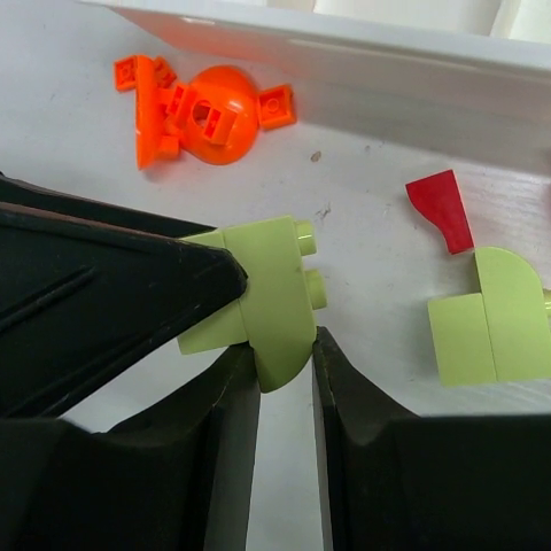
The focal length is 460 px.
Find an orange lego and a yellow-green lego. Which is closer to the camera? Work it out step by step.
Orange lego: pixel (276, 114), depth ≈ 21.3 cm
Yellow-green lego: pixel (493, 335), depth ≈ 15.5 cm
Compare the depths: 15.5 < 21.3
Closer: yellow-green lego
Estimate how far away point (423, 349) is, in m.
0.195
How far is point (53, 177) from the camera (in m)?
0.276
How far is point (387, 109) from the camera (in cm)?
20.0
